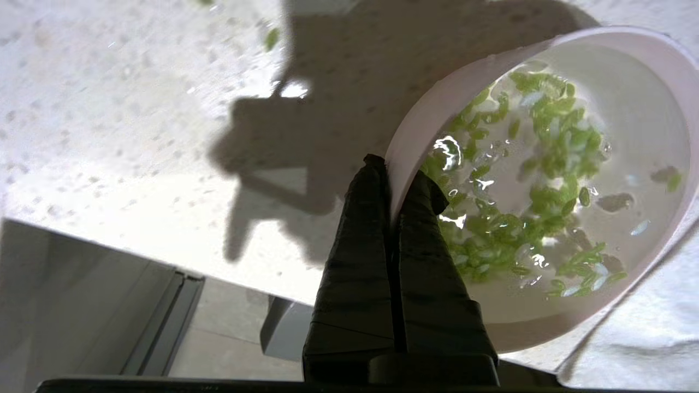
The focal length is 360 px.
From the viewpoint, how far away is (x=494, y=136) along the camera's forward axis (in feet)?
0.478

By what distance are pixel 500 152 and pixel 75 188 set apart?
178 millimetres

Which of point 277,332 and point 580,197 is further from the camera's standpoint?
point 277,332

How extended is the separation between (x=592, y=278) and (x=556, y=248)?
20 mm

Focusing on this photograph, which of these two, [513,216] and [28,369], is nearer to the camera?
[513,216]

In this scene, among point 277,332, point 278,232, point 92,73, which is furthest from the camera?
point 277,332

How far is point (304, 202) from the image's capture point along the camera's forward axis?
0.165m

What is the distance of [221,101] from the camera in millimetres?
140

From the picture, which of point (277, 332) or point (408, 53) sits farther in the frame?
point (277, 332)

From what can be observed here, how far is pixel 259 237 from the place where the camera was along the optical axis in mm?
169

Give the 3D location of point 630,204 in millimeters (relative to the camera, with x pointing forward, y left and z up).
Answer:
(148, -118, -1)

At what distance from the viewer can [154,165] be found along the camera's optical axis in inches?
5.78

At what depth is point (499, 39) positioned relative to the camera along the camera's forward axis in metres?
0.144

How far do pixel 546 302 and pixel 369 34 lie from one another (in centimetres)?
14.3

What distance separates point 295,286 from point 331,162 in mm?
71

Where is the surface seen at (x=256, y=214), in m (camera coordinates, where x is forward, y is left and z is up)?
(0.164, 0.043, -0.006)

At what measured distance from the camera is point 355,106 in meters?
0.148

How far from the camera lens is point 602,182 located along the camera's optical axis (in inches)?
5.99

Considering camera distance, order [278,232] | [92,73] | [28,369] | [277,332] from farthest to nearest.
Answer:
[277,332]
[28,369]
[278,232]
[92,73]

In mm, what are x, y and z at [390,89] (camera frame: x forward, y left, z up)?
(147, -16, 46)

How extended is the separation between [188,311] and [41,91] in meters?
0.966

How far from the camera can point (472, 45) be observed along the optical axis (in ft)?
0.471

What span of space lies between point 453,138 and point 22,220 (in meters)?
0.184
